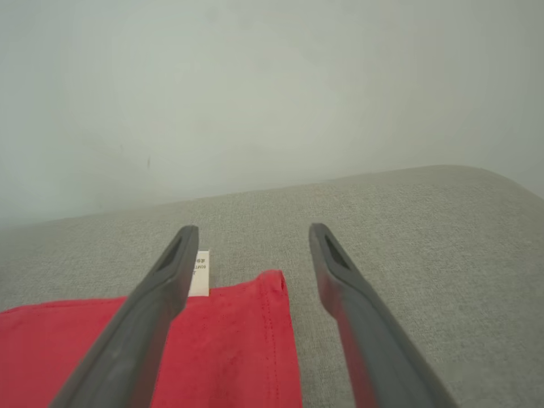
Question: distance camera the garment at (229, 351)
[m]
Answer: 0.158 m

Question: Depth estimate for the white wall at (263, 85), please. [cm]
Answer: 41.0 cm

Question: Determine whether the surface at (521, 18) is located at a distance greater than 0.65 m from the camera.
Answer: nope

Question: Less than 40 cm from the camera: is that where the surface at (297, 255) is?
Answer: yep

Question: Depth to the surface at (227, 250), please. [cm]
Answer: 24.4 cm

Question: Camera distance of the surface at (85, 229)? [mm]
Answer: 305 mm

